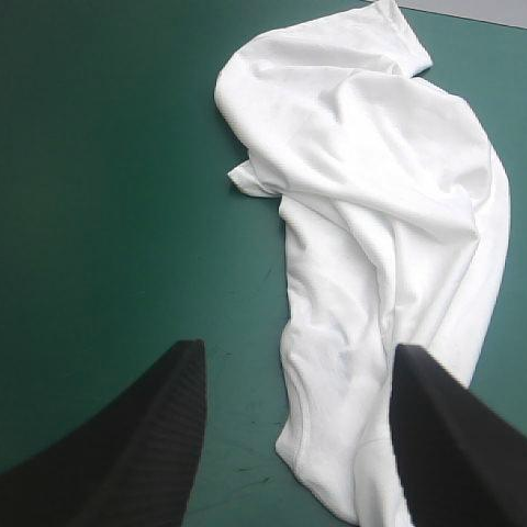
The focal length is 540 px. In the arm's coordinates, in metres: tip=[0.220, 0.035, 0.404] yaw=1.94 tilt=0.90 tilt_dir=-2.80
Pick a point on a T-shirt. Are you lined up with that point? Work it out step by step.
T-shirt: pixel (382, 198)
Spot straight below the gripper: (274, 507)
Offset right in the image ≈ 0.088 m
Offset up in the image ≈ 0.246 m
Image right, in the arm's axes = (cos(yaw), sin(yaw)) = (cos(1.94), sin(1.94)) = (-0.361, 0.933)
Image up, in the arm's axes = (-sin(yaw), cos(yaw)) = (-0.933, -0.361)
Move = offset right · image right + offset up · image up = 0.088 · (-0.361, 0.933) + 0.246 · (-0.933, -0.361) = (-0.261, -0.007) m
Target = tip + move = (0.220, 0.035) + (-0.261, -0.007) = (-0.041, 0.028) m
Distance to move = √((-0.261)² + (-0.007)²) = 0.261 m
Lined up (within 0.02 m)? 0.261 ≥ 0.02, so no
